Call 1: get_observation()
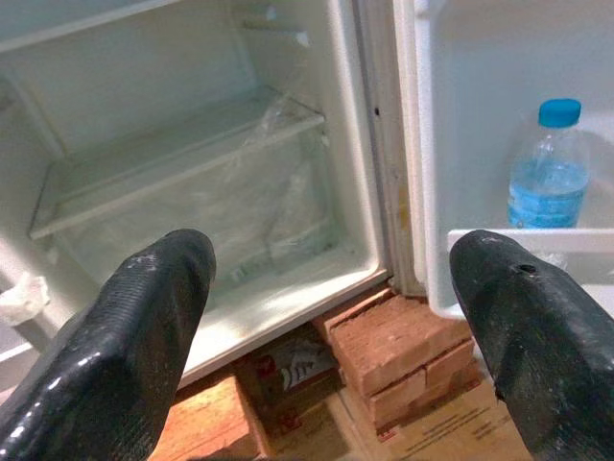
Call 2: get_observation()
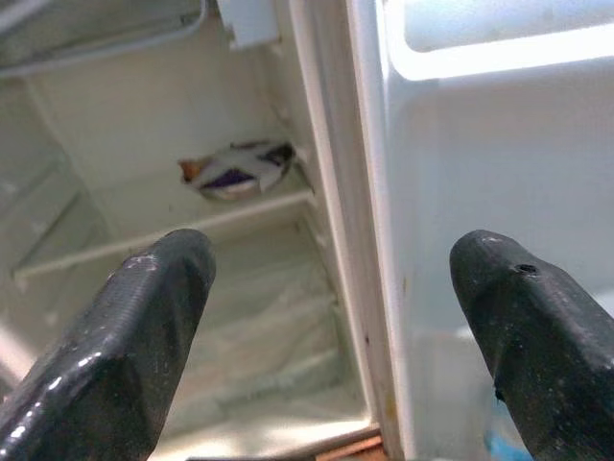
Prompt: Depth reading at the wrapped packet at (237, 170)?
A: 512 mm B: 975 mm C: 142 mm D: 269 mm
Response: A

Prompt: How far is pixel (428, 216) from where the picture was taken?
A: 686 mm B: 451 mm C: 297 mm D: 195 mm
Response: C

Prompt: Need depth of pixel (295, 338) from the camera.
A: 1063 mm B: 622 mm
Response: B

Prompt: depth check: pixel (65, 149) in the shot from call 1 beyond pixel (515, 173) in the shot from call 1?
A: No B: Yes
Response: B

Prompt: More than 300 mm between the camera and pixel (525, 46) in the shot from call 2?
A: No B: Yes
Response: A

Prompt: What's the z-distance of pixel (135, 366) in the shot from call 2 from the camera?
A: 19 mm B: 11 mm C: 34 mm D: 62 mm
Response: D

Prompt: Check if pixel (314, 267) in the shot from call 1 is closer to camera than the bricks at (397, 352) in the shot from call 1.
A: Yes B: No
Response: B

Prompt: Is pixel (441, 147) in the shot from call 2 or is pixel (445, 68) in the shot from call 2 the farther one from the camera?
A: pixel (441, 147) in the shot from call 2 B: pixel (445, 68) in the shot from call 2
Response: A

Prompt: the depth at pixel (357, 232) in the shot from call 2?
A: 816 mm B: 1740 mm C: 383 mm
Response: C

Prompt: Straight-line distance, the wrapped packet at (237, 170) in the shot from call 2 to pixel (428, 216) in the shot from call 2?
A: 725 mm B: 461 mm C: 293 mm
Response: C

